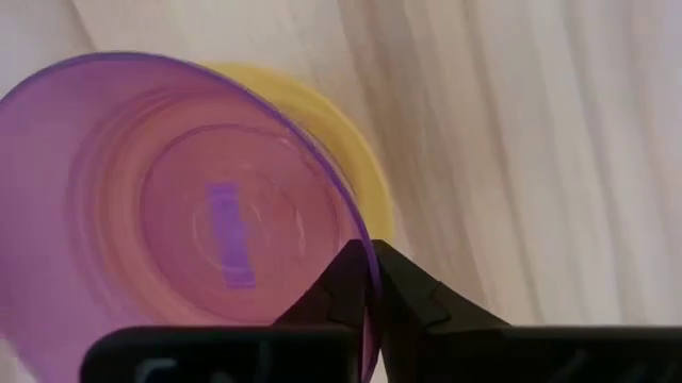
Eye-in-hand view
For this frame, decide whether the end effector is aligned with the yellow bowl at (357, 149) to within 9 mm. no
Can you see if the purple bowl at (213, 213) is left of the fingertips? yes
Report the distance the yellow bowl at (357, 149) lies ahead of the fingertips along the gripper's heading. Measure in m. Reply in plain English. Looking down the gripper's axis, the fingertips are behind the yellow bowl at (357, 149) by 0.06 m.
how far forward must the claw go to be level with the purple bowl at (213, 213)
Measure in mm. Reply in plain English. To be level with the purple bowl at (213, 213), the gripper must still advance 34 mm.
